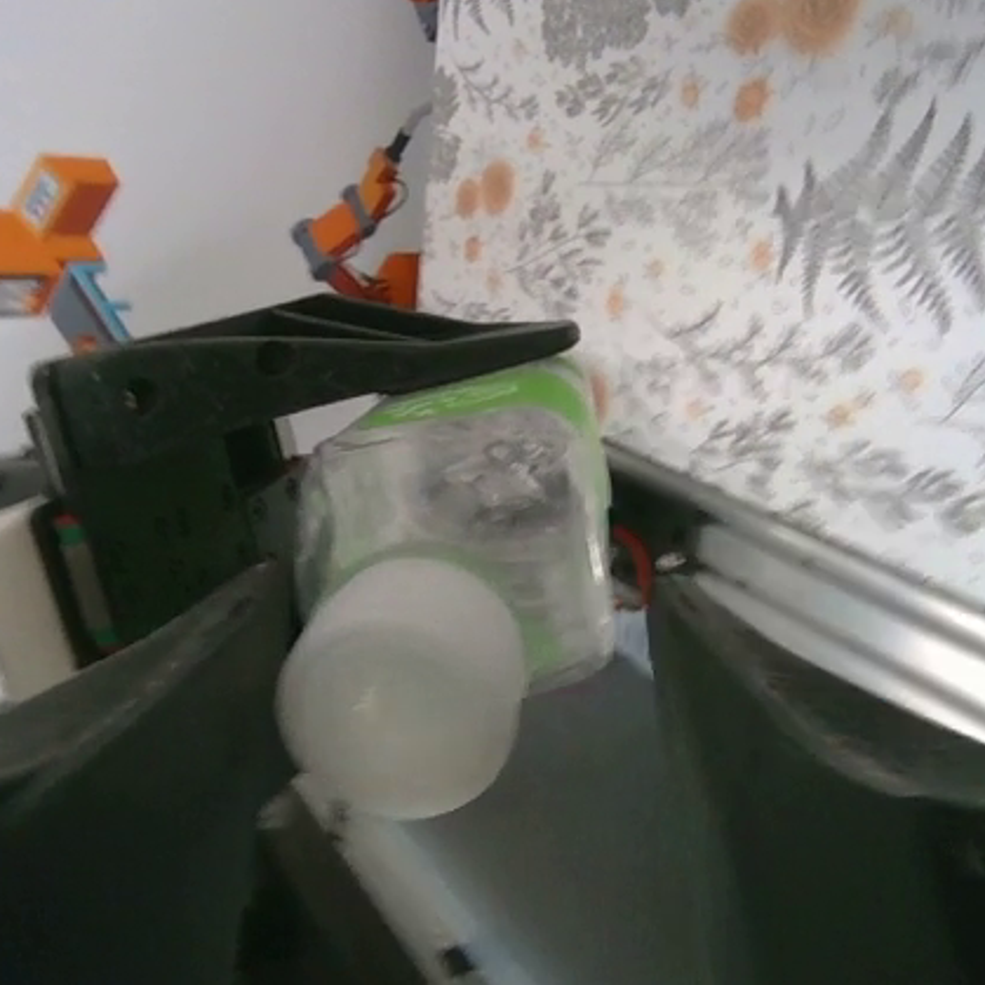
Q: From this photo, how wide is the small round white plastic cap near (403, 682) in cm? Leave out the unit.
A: 3.1
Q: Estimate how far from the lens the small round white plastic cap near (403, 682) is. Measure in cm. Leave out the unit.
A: 11.8
